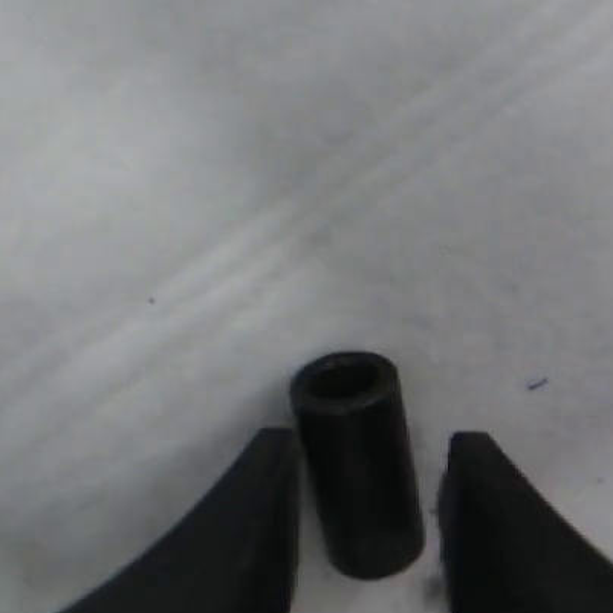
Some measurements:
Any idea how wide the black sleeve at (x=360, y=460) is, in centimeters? 1.7 cm
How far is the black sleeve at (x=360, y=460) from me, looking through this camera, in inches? 4.7 in
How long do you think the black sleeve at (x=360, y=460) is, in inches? 1.5 in
